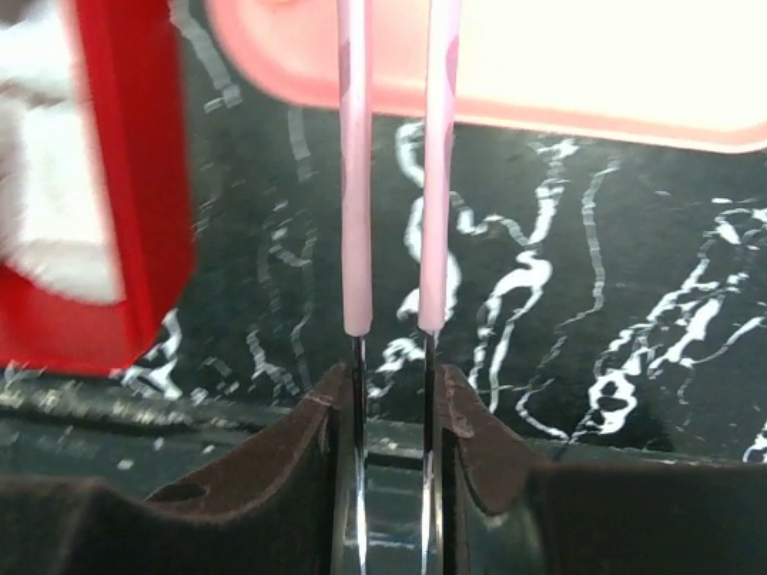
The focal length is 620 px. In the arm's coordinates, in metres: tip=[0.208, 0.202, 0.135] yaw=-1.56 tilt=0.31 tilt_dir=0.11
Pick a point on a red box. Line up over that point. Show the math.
Red box: pixel (3, 324)
Going straight down, the gripper lands at: (411, 189)
Gap right in the image ≈ -0.157 m
Gap up in the image ≈ -0.038 m
Image right, in the arm's axes = (cos(yaw), sin(yaw)) = (cos(-1.56), sin(-1.56)) = (0.011, -1.000)
Image up, in the arm's axes = (-sin(yaw), cos(yaw)) = (1.000, 0.011)
Move = gap right · image right + gap up · image up = -0.157 · (0.011, -1.000) + (-0.038) · (1.000, 0.011) = (-0.040, 0.157) m
New position = tip + move = (0.208, 0.202) + (-0.040, 0.157) = (0.168, 0.359) m
Length of the move = √((-0.040)² + 0.157²) = 0.162 m
Lined up already (within 0.02 m)? 0.162 ≥ 0.02, so no
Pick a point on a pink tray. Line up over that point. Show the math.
Pink tray: pixel (670, 50)
Going straight down, the gripper lands at: (411, 189)
Gap right in the image ≈ 0.094 m
Gap up in the image ≈ 0.055 m
Image right, in the arm's axes = (cos(yaw), sin(yaw)) = (cos(-1.56), sin(-1.56)) = (0.011, -1.000)
Image up, in the arm's axes = (-sin(yaw), cos(yaw)) = (1.000, 0.011)
Move = gap right · image right + gap up · image up = 0.094 · (0.011, -1.000) + 0.055 · (1.000, 0.011) = (0.056, -0.093) m
New position = tip + move = (0.208, 0.202) + (0.056, -0.093) = (0.264, 0.109) m
Length of the move = √(0.056² + (-0.093)²) = 0.109 m
Lined up already (within 0.02 m)? 0.109 ≥ 0.02, so no
